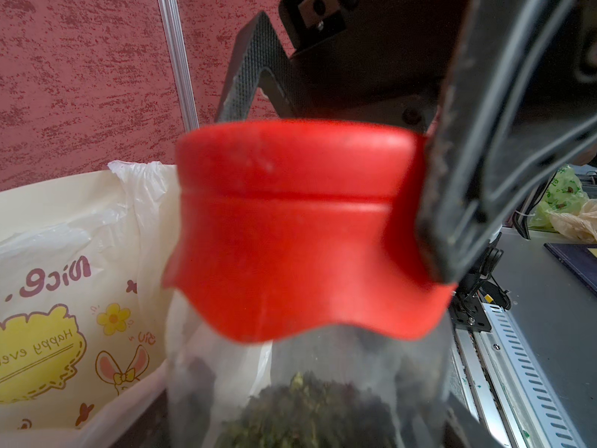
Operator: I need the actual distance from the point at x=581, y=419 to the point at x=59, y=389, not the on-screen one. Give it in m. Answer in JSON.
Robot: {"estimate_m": 0.623}
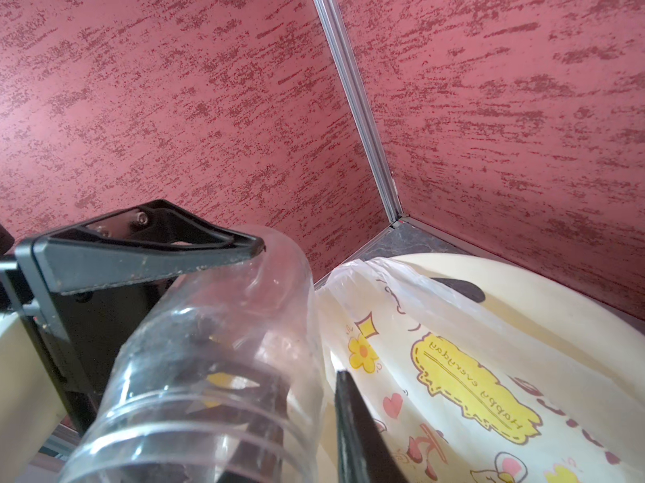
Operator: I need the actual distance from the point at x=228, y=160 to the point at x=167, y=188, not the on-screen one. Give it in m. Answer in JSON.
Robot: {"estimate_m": 0.139}
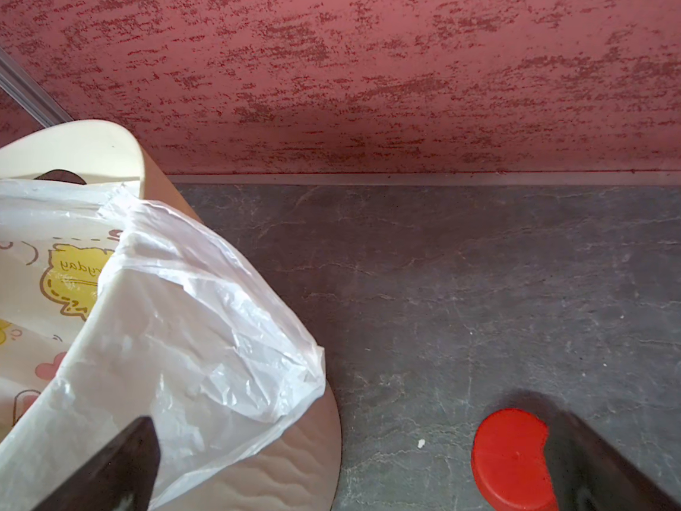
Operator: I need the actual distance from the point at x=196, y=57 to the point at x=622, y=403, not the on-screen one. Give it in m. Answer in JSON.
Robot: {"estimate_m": 0.572}
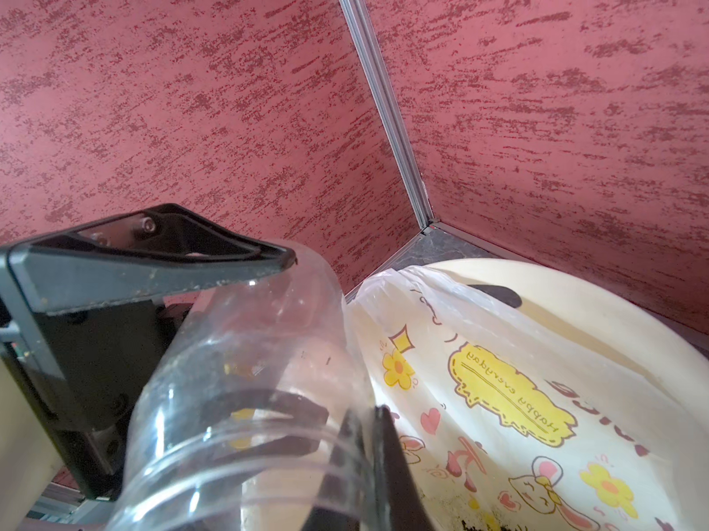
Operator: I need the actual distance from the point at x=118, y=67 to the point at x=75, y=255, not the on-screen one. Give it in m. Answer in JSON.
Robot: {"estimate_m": 0.526}
